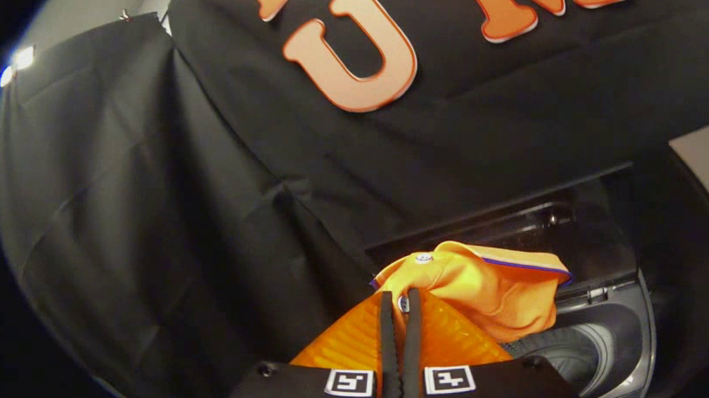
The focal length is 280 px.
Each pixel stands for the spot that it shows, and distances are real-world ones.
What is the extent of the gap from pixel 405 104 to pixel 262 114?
43.1 cm

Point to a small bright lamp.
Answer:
[16,63]

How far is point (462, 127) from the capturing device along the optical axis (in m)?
0.578

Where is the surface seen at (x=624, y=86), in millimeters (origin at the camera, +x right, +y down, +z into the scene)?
(534, -256, 327)

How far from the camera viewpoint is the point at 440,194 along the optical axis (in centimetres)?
73.2

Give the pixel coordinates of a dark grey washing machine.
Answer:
(621, 353)

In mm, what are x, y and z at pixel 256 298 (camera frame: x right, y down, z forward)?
(-301, 339, 769)

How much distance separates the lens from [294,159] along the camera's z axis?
814 millimetres

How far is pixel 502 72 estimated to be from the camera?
45.4 centimetres

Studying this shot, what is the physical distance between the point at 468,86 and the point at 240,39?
2.223ft

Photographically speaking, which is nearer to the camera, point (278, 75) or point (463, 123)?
point (463, 123)

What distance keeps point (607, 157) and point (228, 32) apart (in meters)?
1.121

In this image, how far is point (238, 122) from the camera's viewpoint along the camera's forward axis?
0.797 m

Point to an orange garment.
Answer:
(484, 284)

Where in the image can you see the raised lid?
(522,220)

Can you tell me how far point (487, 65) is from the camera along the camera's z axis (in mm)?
459

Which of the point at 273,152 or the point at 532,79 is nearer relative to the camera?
the point at 532,79

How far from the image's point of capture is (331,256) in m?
0.877

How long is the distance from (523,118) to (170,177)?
0.959m

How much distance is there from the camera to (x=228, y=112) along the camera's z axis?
0.793 m
